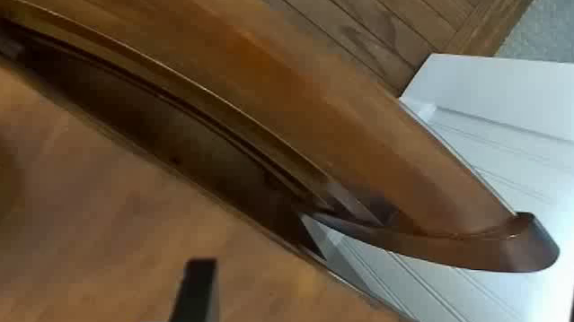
Seen from the camera, the spot at pixel (431, 239) lies at a depth of 467 millimeters.
Seen from the camera, the chair @ (251, 71) lies at a depth of 397 millimeters.
Seen from the camera, the spot at pixel (199, 193) lies at a depth of 563 millimeters.
Seen from the camera, the spot at pixel (24, 106) lies at a depth of 519 millimeters.
Seen from the camera, the spot at pixel (235, 320) lies at a depth of 593 millimeters.
